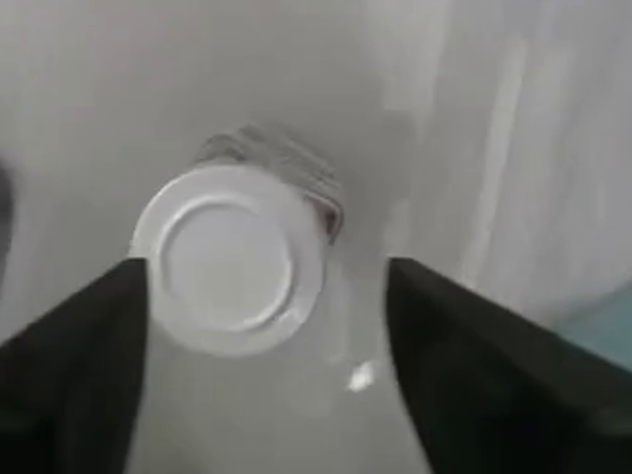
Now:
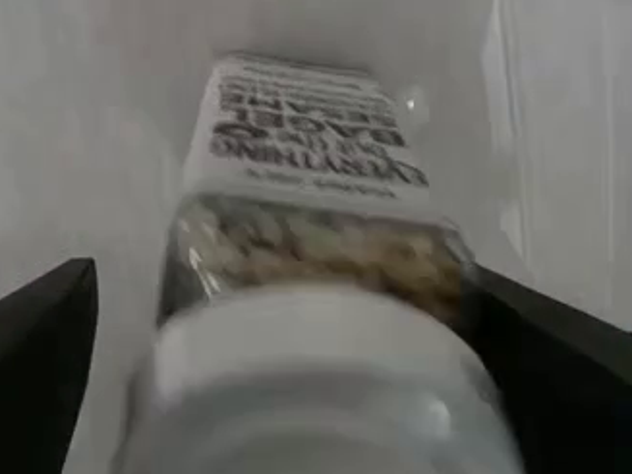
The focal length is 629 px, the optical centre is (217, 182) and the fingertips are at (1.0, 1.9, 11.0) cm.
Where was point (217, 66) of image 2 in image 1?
[246, 121]
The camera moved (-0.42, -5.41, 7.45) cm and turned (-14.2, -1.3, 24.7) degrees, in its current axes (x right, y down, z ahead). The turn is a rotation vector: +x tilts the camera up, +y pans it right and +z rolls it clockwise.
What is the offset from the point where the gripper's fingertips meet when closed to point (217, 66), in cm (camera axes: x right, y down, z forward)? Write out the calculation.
In image 1: (246, 121)
Lens distortion: small
With the camera's turn undone = (246, 121) rotated by (14.2, 1.3, -24.7) degrees = (198, -49)
Parallax in y = -49 − 66 = -115 px
Pixels from centre = -49 − 182 = -231 px
Depth = (focal length × move down − pixels from centre × move ahead) / parallax = (629 × (-5.41) − (-231) × 7.45) / (-115) = (-3402.89 − (-1720.95)) / (-115) = -1681.94 / (-115) = 14.6 cm
Right of the camera = (x − centre x) × depth / focal length = (217 − 217) × 14.6 / 629 = 0.0 cm
Down from the camera = (y − centre y) × depth / focal length = (66 − 182) × 14.6 / 629 = -2.7 cm
From the fingertips = (right, down, depth) − fingertips = (0.0, -2.7, 14.6) − (1.0, 1.9, 11.0) = (-1.0, -4.6, 3.6) cm
Between the fingers? no
